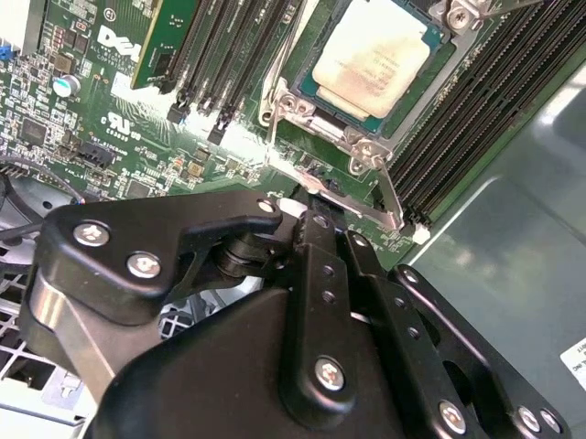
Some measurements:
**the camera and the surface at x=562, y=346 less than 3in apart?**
nope

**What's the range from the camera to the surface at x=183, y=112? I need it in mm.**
Maybe 164mm.

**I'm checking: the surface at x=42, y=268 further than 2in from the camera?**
yep

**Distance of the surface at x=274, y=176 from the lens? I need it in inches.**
Close to 7.9in.

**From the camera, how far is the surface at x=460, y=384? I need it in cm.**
Roughly 9.5cm from the viewpoint.

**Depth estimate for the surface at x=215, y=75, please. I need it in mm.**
170mm.

